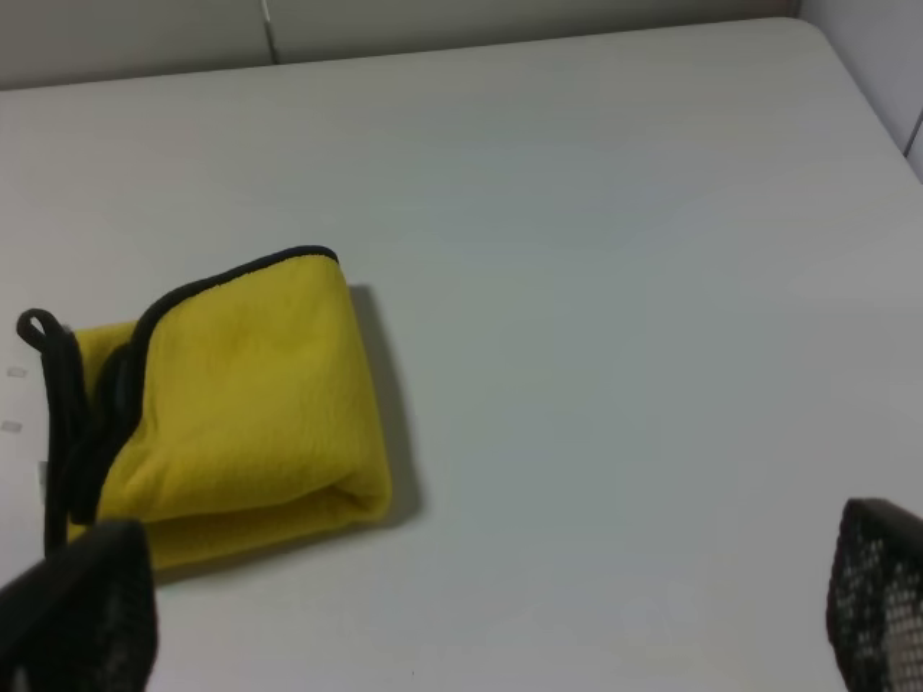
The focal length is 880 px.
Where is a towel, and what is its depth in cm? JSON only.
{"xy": [217, 421], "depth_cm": 41.6}
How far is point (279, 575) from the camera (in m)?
0.41
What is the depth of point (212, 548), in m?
0.41
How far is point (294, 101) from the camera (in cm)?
66.1
